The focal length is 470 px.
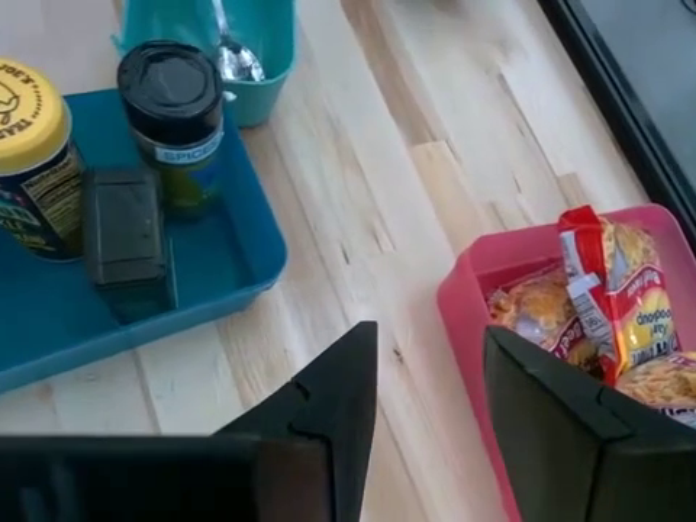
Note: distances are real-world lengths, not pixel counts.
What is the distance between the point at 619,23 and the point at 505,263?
230.8cm

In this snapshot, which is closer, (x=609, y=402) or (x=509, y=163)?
(x=609, y=402)

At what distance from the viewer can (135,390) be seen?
270 millimetres

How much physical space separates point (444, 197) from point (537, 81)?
17.9 centimetres

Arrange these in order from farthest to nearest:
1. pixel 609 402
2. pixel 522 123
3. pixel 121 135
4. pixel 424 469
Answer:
pixel 522 123, pixel 424 469, pixel 121 135, pixel 609 402

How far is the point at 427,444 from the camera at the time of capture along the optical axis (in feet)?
0.98

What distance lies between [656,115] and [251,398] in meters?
2.18

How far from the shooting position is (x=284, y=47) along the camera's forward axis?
32.5 cm

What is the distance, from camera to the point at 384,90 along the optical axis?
38.7 cm

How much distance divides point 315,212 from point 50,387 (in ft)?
0.60

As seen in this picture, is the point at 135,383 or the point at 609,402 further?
the point at 135,383

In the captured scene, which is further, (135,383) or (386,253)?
(386,253)

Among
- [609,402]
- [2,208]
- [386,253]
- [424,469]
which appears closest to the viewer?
[609,402]

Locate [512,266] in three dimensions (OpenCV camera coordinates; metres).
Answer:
(0.111, 0.003, 0.308)

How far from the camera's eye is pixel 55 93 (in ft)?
0.66

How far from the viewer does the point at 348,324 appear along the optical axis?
31.3 cm

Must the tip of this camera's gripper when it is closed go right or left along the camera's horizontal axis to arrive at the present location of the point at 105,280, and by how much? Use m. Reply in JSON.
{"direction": "left", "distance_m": 0.121}

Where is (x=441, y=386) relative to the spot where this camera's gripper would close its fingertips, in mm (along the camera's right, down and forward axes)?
(43, 66, 205)

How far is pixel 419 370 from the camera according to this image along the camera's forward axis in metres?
0.31

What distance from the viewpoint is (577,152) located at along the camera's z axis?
16.60 inches

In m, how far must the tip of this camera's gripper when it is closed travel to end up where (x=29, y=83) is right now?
0.19

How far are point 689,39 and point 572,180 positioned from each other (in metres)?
2.43

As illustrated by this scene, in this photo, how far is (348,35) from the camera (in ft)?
1.31

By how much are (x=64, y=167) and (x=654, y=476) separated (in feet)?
0.78

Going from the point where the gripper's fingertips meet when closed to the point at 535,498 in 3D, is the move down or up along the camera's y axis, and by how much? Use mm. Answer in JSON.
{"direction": "down", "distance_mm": 20}

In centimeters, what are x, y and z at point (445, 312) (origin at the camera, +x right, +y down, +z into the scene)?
(6.8, 3.5, 31.9)

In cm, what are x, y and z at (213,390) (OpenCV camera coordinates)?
(-7.7, 7.5, 27.9)
